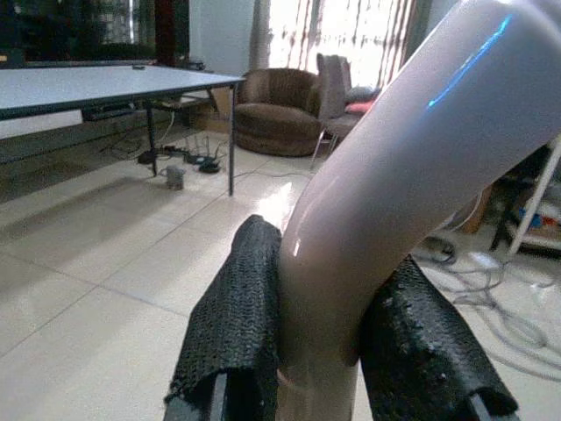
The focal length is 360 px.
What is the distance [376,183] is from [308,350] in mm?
37

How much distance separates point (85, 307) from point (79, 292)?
3.30 inches

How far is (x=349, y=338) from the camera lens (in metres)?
0.072

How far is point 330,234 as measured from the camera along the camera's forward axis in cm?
6.4

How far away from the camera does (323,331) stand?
0.230 ft

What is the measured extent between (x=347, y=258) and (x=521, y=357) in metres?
1.290

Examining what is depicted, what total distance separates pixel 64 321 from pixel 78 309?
53mm

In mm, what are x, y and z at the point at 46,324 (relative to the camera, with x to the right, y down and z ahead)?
(-678, 342, 1017)

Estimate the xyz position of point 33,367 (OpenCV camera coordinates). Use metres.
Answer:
(-0.628, 0.410, 0.897)

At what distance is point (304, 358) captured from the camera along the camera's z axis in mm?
73

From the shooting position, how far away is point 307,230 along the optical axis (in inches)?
2.69

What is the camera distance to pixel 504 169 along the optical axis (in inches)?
2.49

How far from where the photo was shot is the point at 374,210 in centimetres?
6.1

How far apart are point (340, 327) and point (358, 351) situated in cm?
1.3

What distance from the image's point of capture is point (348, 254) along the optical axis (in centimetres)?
6.3

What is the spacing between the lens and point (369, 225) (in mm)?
62

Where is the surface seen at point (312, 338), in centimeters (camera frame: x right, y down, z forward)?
(0.6, 2.6, 7.1)

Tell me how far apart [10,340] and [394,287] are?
1221mm
